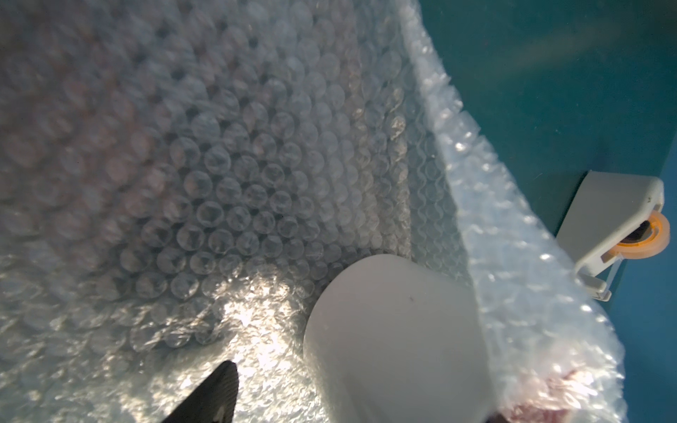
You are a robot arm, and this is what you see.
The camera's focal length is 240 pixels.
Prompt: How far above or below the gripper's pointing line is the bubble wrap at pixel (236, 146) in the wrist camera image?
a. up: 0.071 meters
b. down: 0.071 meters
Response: a. up: 0.071 meters

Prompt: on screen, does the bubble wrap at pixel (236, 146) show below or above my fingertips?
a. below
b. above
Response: b. above

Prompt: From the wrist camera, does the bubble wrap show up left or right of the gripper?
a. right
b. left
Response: b. left

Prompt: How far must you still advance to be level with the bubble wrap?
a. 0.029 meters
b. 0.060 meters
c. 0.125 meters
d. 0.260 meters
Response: a. 0.029 meters

